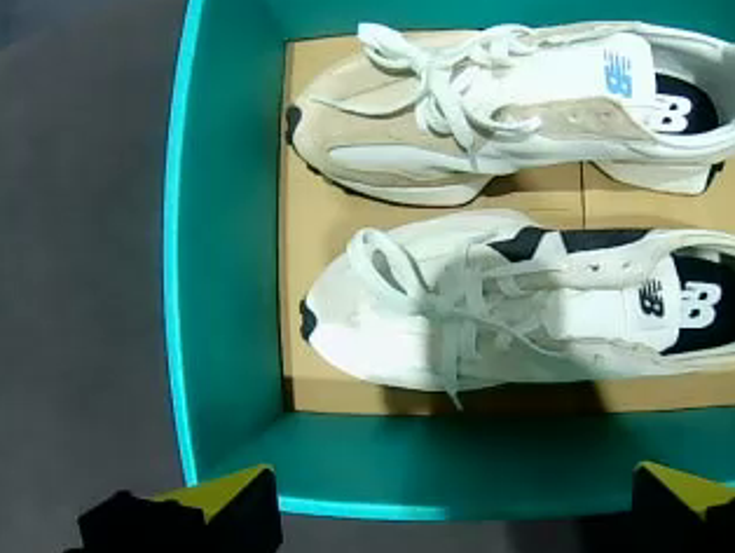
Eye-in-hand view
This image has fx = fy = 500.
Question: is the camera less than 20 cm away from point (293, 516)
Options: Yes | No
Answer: No

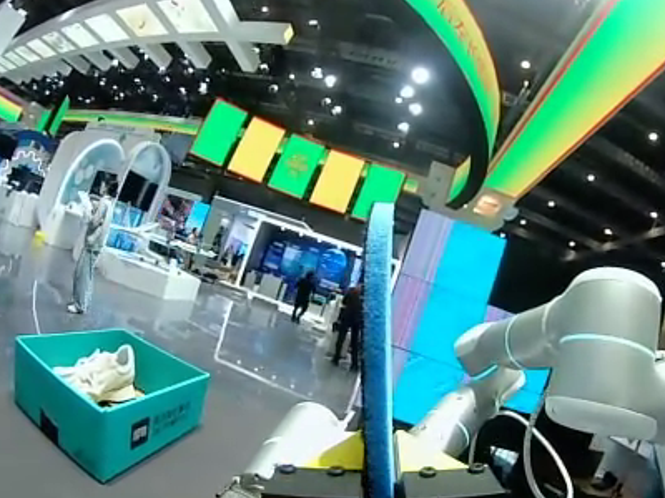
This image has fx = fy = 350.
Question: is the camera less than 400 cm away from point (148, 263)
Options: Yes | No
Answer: No

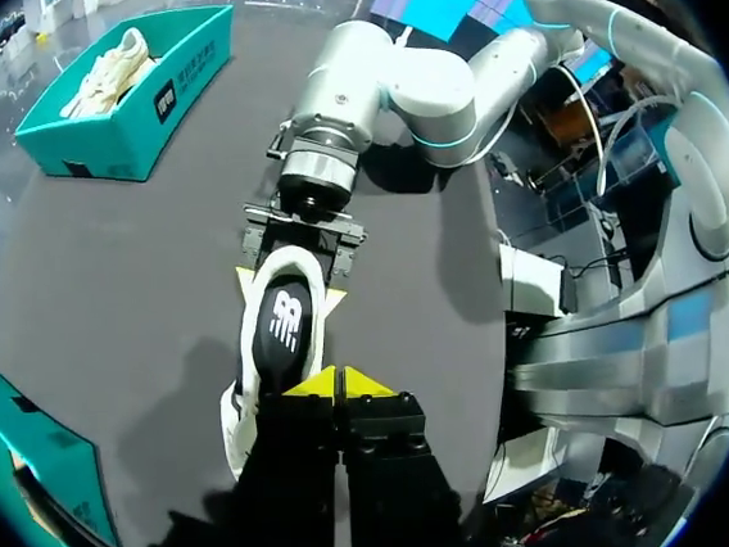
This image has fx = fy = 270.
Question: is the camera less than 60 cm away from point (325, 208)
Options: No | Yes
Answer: Yes

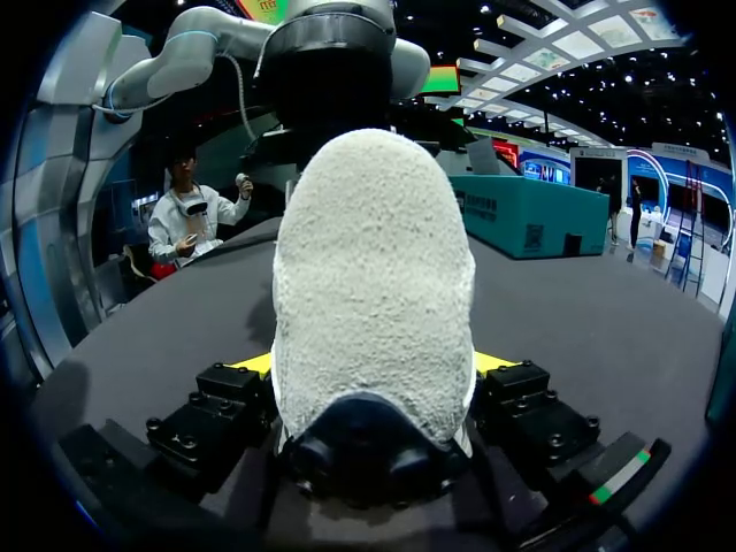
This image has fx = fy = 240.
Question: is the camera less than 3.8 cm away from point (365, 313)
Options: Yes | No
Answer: No

